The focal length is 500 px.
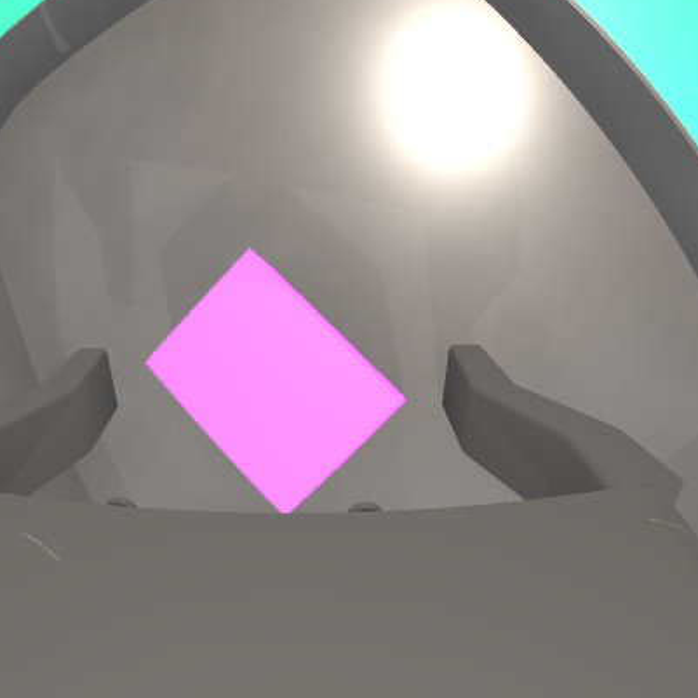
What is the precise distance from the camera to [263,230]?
15.4 cm

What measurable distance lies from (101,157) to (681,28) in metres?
0.243

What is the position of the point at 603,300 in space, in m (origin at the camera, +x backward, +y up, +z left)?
(-0.141, 0.015, -0.079)

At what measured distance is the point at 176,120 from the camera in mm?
161

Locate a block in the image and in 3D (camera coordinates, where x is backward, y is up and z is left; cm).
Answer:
[272, 382], at (-12.8, -0.9, 2.0)

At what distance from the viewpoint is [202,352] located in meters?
0.130

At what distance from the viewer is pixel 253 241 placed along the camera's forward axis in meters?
0.155

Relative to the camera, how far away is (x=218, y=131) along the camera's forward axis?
15.9 cm

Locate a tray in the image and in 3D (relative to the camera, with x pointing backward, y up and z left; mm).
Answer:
[375, 188], at (-151, 50, -9)

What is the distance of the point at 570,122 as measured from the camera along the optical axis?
0.146 m

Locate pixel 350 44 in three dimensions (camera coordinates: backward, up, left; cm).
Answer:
(-15.6, 10.9, -0.3)

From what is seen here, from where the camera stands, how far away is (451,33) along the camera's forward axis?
0.152 meters

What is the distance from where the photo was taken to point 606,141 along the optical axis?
0.144 m

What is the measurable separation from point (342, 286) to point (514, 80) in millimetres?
94
